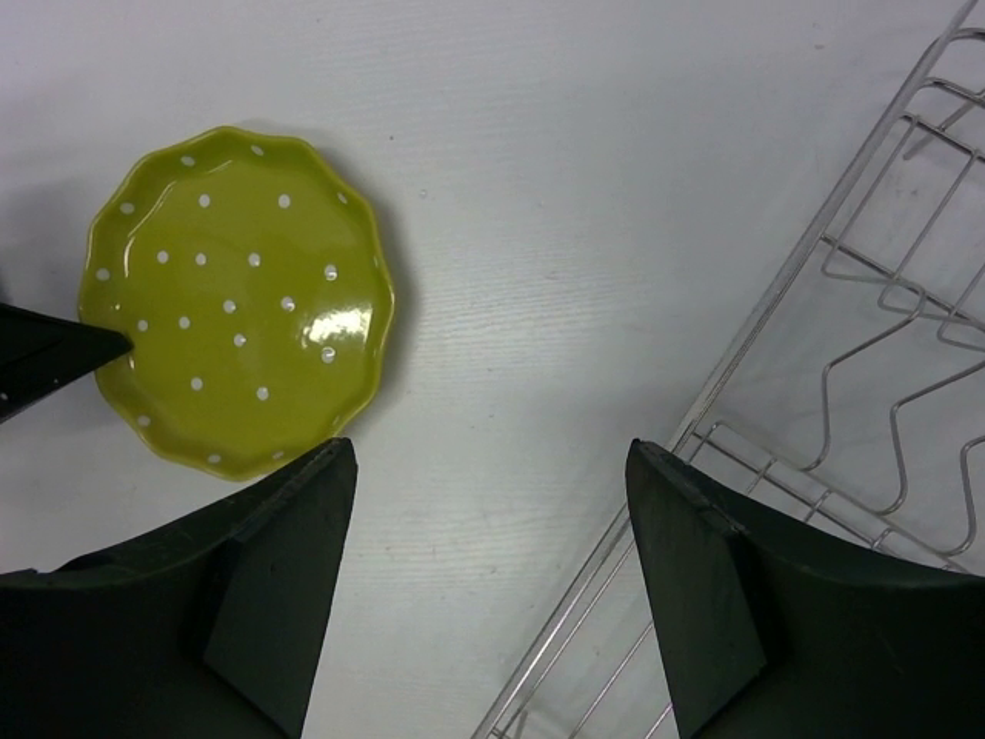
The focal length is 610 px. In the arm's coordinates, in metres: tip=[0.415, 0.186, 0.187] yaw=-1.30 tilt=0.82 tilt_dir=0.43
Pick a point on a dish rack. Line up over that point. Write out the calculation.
Dish rack: pixel (839, 408)
Spot straight below the gripper: (552, 389)
Offset right in the picture ≈ 0.144 m
Offset up in the picture ≈ -0.009 m
Picture right, in the arm's axes = (cos(yaw), sin(yaw)) = (cos(-1.30), sin(-1.30)) = (0.267, -0.964)
Picture up, in the arm's axes = (-sin(yaw), cos(yaw)) = (0.964, 0.267)
Move = offset right · picture right + offset up · picture up = 0.144 · (0.267, -0.964) + (-0.009) · (0.964, 0.267) = (0.030, -0.141) m
New position = tip + move = (0.415, 0.186) + (0.030, -0.141) = (0.445, 0.045) m
Distance to move = √(0.030² + (-0.141)²) = 0.144 m
Lined up to begin with (within 0.02 m)? 0.144 ≥ 0.02, so no
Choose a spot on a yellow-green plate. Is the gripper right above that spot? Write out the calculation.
Yellow-green plate: pixel (234, 262)
Spot straight below the gripper: (552, 389)
Offset right in the picture ≈ -0.182 m
Offset up in the picture ≈ 0.073 m
Picture right, in the arm's axes = (cos(yaw), sin(yaw)) = (cos(-1.30), sin(-1.30)) = (0.267, -0.964)
Picture up, in the arm's axes = (-sin(yaw), cos(yaw)) = (0.964, 0.267)
Move = offset right · picture right + offset up · picture up = -0.182 · (0.267, -0.964) + 0.073 · (0.964, 0.267) = (0.022, 0.195) m
New position = tip + move = (0.415, 0.186) + (0.022, 0.195) = (0.437, 0.381) m
Distance to move = √(0.022² + 0.195²) = 0.196 m
Lined up (within 0.02 m)? 0.196 ≥ 0.02, so no
